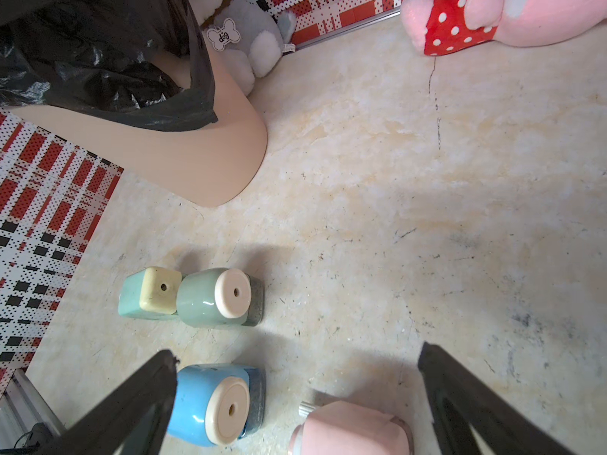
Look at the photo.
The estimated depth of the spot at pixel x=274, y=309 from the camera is 32 cm.
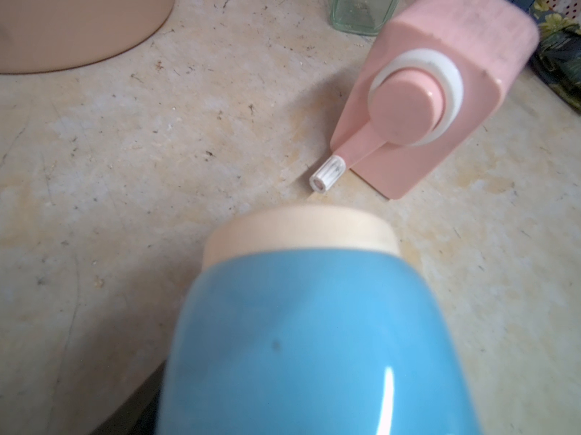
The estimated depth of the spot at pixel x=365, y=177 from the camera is 15 cm.
